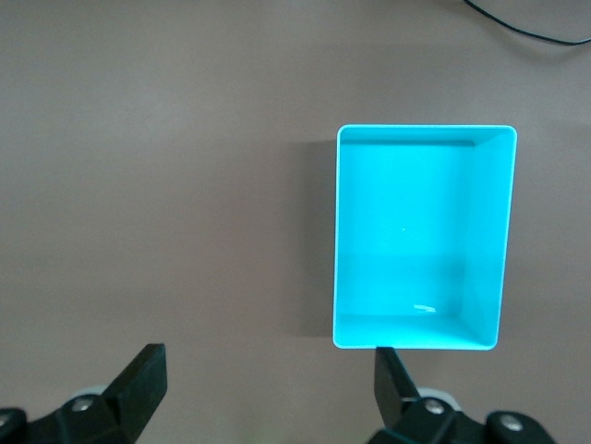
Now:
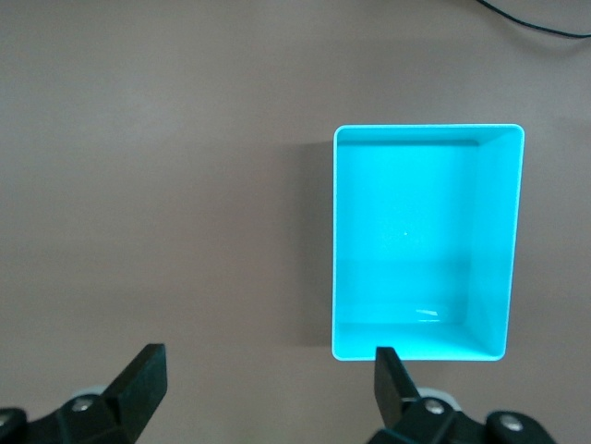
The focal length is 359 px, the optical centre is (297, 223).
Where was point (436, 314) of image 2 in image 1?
[432, 306]
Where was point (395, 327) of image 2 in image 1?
[393, 319]
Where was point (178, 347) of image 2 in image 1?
[185, 336]
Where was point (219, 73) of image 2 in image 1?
[228, 74]
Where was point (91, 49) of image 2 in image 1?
[105, 49]
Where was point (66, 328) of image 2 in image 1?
[76, 317]
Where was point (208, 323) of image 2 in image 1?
[214, 313]
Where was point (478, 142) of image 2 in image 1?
[474, 143]
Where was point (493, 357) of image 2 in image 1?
[486, 347]
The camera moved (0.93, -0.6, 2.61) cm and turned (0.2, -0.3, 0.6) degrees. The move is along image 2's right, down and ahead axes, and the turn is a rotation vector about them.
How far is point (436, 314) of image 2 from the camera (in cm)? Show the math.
Same point in image 1: (432, 306)
Lens distortion: small
Corrected for the turn = (432, 306) rotated by (-0.2, 0.3, -0.6) degrees = (435, 306)
Shift in y = 306 - 314 = -8 px, too small to triangulate
Depth by eye ≈ 58.8 cm
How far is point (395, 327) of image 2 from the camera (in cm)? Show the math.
Same point in image 1: (393, 319)
Lens distortion: small
Corrected for the turn = (393, 319) rotated by (-0.2, 0.3, -0.6) degrees = (396, 319)
Shift in y = 319 - 327 = -8 px, too small to triangulate
Depth by eye ≈ 58.0 cm
